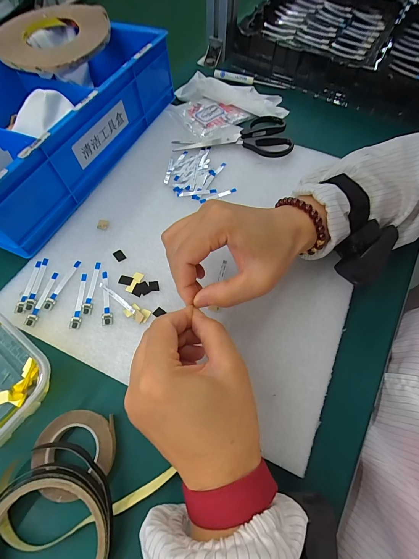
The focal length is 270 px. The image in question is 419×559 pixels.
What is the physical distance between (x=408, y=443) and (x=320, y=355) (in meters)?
0.091

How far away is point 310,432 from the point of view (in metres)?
0.235

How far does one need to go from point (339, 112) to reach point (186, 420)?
507 millimetres

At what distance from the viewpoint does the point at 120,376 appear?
9.87 inches

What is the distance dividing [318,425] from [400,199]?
232 millimetres

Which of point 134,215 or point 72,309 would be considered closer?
point 72,309

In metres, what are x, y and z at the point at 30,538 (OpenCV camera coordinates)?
(-0.136, 0.197, 0.209)

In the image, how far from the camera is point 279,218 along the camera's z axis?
23.9 cm

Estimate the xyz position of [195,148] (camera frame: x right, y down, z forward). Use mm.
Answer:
(-20, -181, 381)

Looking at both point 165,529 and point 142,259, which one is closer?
point 165,529

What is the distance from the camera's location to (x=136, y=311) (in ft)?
0.903

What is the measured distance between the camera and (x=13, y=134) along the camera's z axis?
325 mm

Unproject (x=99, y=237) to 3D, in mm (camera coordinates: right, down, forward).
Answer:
(-129, -49, 320)

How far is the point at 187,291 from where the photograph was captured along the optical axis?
22.3cm

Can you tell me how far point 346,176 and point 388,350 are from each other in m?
0.181

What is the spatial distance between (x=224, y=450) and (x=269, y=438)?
0.089 m

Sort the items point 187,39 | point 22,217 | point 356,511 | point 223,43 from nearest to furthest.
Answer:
point 356,511 < point 22,217 < point 223,43 < point 187,39

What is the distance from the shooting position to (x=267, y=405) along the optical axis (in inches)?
9.56

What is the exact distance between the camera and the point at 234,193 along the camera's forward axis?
35.0 cm

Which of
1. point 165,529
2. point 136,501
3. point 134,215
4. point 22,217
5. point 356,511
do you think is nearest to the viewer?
point 165,529

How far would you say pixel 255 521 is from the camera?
151mm

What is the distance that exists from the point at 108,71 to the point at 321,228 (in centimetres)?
46.1

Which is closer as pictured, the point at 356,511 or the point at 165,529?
the point at 165,529
